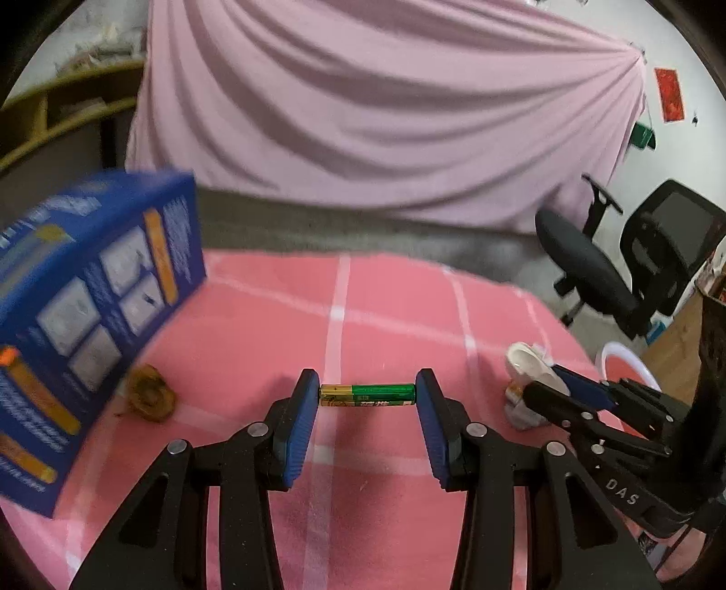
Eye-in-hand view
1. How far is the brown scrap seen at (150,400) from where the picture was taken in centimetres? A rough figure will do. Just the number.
9
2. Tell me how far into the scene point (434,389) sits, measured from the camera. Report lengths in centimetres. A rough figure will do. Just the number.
10
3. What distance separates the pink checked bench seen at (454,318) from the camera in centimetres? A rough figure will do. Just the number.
22
